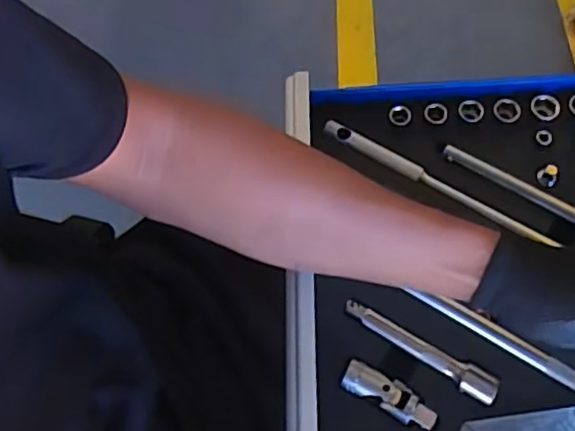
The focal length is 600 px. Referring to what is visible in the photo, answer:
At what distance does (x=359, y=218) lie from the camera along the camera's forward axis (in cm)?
40.3

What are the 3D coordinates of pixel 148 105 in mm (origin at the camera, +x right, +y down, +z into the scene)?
(-80, -68, 374)

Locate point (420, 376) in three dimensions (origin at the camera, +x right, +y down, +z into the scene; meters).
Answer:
(0.099, 0.115, 0.451)

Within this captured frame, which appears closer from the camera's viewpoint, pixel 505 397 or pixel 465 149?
pixel 505 397

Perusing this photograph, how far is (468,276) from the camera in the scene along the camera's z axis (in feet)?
1.286

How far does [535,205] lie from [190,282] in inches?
11.51

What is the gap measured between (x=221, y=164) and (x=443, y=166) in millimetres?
213

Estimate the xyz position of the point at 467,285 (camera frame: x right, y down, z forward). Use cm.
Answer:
(12.0, 4.5, 39.6)

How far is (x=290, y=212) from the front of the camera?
1.327 feet

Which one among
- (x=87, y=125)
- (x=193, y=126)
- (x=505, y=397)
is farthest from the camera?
(x=505, y=397)

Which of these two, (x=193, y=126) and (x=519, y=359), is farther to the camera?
(x=519, y=359)

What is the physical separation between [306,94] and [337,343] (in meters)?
0.212

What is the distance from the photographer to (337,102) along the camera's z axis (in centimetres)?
54.2

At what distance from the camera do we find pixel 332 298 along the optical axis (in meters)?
0.480

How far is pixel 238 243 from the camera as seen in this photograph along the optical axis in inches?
16.57

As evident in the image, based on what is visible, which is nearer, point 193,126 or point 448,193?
point 193,126

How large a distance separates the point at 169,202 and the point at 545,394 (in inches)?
11.54

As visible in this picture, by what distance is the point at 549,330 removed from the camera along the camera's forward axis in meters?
0.370

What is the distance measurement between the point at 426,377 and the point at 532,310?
4.03 inches

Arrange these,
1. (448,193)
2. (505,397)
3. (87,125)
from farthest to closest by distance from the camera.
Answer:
1. (448,193)
2. (505,397)
3. (87,125)

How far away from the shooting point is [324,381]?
459mm

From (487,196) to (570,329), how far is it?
6.35 inches

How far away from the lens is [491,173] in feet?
1.637
